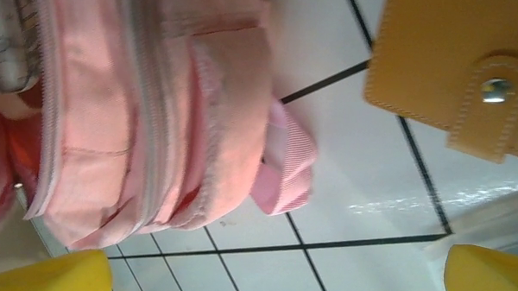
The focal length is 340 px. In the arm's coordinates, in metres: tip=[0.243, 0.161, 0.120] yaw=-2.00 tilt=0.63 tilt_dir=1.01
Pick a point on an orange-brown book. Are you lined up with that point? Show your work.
Orange-brown book: pixel (458, 41)
Going straight down, the gripper lands at: (398, 139)
Offset right in the picture ≈ 0.022 m
Offset up in the picture ≈ 0.051 m
Picture right, in the arm's axes = (cos(yaw), sin(yaw)) = (cos(-2.00), sin(-2.00)) = (-0.416, -0.909)
Picture up, in the arm's axes = (-sin(yaw), cos(yaw)) = (0.909, -0.416)
Move = offset right · picture right + offset up · picture up = 0.022 · (-0.416, -0.909) + 0.051 · (0.909, -0.416) = (0.037, -0.041) m
Goal = tip + move = (0.243, 0.161) + (0.037, -0.041) = (0.280, 0.120) m
Distance to move = √(0.037² + (-0.041)²) = 0.055 m
Lined up (within 0.02 m)? 0.055 ≥ 0.02, so no
